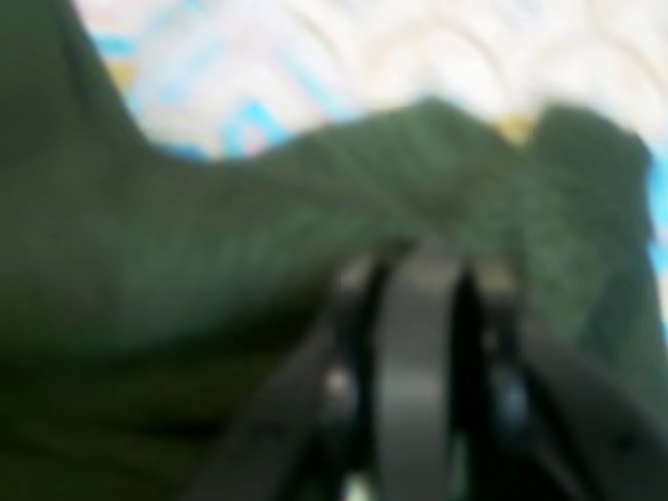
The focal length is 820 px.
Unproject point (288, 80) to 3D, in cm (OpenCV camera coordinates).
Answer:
(-1.0, -3.9, 20.4)

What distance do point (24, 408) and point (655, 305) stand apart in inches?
5.64

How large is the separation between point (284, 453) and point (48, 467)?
11.1 cm

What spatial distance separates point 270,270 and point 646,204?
92 millimetres

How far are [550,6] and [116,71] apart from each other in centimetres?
10.4

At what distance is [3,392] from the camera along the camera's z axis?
175 mm

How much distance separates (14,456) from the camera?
0.18 m

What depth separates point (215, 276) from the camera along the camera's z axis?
168mm

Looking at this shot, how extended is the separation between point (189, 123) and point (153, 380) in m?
0.07

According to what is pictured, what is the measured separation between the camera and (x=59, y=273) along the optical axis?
0.563ft

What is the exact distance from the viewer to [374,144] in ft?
0.65

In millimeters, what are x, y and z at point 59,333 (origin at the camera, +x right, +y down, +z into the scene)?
(-54, 17, 171)

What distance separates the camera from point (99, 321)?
0.17 meters

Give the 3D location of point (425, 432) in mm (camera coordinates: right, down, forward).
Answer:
(10, 21, 91)

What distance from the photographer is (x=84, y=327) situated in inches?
6.71

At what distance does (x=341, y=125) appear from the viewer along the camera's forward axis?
20.2 cm

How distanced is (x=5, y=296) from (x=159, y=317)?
0.100 feet

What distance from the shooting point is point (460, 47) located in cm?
20.2
